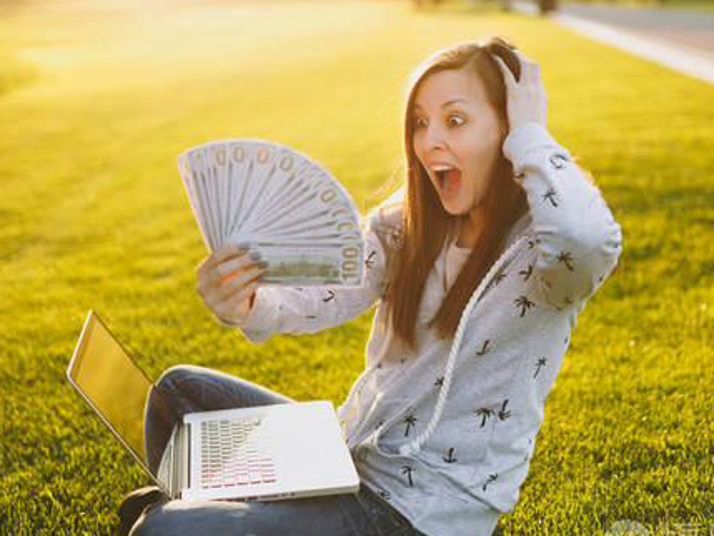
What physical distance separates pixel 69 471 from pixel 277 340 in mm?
1392

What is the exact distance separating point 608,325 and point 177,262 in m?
3.01

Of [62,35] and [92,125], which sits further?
[62,35]

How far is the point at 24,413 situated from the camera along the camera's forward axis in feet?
12.0

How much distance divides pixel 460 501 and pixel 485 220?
737mm

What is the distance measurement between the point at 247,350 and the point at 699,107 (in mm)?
6600

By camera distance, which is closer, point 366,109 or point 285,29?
point 366,109

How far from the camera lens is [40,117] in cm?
1395

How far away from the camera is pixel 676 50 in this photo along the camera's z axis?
1538cm

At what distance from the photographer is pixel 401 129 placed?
2.28 metres

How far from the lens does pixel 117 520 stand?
2.86 m

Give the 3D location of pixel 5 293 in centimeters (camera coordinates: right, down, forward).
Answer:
(-227, 16, 537)

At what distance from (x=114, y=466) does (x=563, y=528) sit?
1.68 metres

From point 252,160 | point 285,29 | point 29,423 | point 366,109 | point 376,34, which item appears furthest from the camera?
point 285,29

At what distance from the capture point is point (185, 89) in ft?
56.1

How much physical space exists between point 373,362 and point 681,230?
354 centimetres

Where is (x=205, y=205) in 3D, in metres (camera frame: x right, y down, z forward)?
(-0.37, -0.15, 1.98)

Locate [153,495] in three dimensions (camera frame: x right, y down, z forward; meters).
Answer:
(-0.65, 0.73, 2.70)

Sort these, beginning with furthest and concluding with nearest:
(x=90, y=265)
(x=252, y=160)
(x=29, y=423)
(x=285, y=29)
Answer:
(x=285, y=29), (x=90, y=265), (x=29, y=423), (x=252, y=160)

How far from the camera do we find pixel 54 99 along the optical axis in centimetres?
1638

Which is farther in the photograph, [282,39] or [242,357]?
[282,39]

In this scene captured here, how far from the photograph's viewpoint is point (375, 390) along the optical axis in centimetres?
237

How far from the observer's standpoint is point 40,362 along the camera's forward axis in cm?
424
